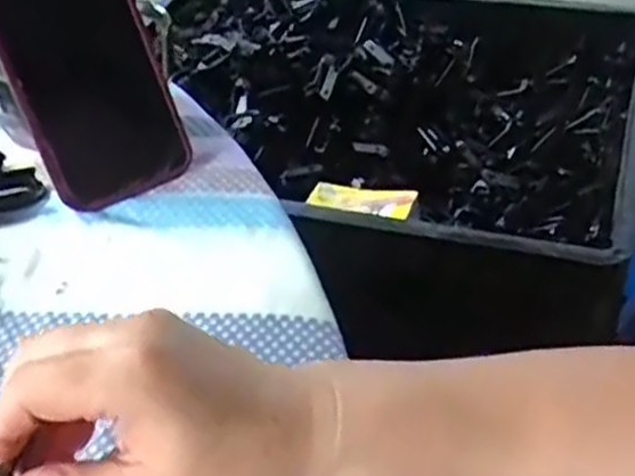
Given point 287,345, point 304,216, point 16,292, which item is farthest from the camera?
point 304,216

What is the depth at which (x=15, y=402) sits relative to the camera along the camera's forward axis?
0.880 ft

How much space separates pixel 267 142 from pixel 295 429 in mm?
568

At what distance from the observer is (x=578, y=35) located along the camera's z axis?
895 millimetres

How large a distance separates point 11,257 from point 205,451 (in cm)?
20.4

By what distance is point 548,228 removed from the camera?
0.77 m

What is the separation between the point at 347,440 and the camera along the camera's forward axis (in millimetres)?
290

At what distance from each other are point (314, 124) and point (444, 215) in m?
0.17

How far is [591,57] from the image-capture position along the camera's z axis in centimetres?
89.2

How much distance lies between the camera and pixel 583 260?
0.60 m

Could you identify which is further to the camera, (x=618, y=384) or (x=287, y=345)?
(x=287, y=345)

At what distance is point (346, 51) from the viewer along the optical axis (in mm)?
969

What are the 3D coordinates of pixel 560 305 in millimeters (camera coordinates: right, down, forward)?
(214, 60, 684)

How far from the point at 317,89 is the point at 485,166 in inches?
8.12

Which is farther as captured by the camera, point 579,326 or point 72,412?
point 579,326

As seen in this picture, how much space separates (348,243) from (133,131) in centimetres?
29.8

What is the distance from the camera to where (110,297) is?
1.291 feet

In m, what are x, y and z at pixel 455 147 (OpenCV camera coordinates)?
(0.160, -0.105, 0.898)

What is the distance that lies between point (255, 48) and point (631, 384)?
0.68 metres

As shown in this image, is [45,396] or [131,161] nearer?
[45,396]

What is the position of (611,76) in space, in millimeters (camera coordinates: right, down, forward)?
(336, -184, 868)

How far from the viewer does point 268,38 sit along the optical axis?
923 mm

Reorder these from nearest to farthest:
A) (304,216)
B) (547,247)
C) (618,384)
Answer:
1. (618,384)
2. (547,247)
3. (304,216)
